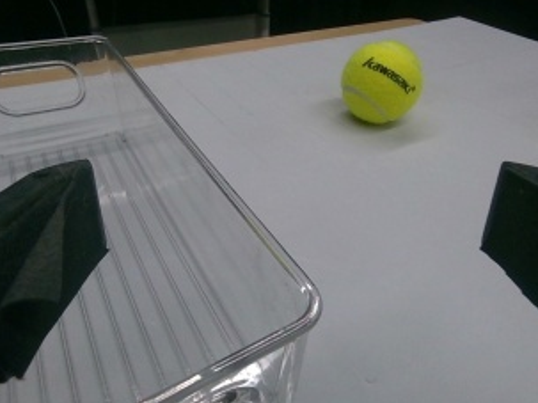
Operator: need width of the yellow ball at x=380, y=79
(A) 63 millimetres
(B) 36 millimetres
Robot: A
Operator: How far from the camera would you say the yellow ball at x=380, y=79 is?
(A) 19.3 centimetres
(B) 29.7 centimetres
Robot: B
